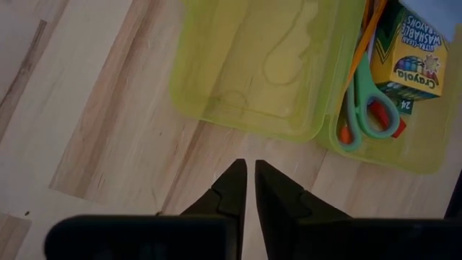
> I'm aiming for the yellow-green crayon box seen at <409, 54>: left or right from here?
Right.
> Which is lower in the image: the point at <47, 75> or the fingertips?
The fingertips.
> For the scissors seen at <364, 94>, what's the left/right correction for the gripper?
Right 12.1 cm.
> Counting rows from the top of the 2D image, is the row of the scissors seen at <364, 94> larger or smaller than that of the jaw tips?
Smaller.
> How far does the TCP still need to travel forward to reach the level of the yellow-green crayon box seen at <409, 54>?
About 15.0 cm.
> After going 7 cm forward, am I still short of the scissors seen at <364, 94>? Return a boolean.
True
